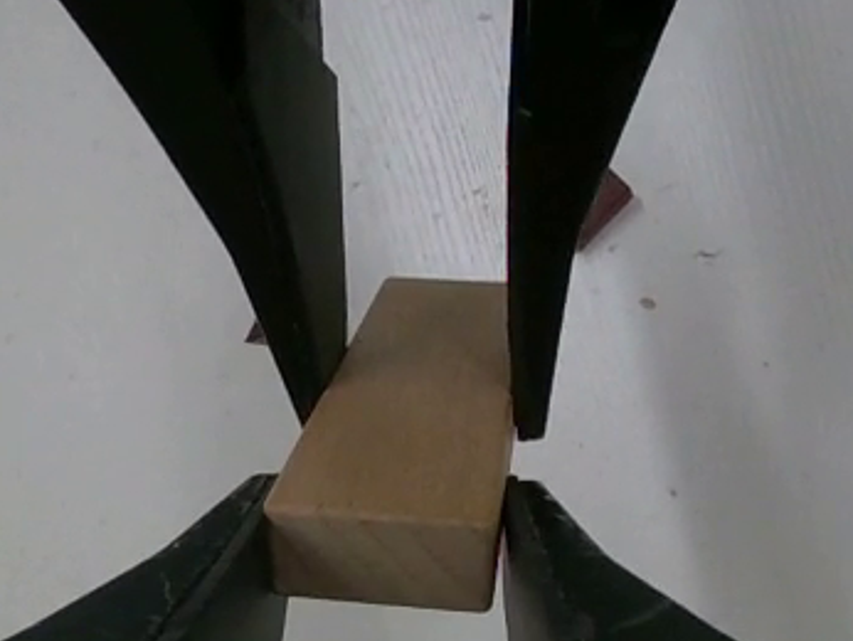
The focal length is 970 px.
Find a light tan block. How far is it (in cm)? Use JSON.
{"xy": [385, 504], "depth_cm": 12.9}
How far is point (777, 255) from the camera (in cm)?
34.6
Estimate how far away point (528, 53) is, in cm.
11.1
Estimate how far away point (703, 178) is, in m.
0.353
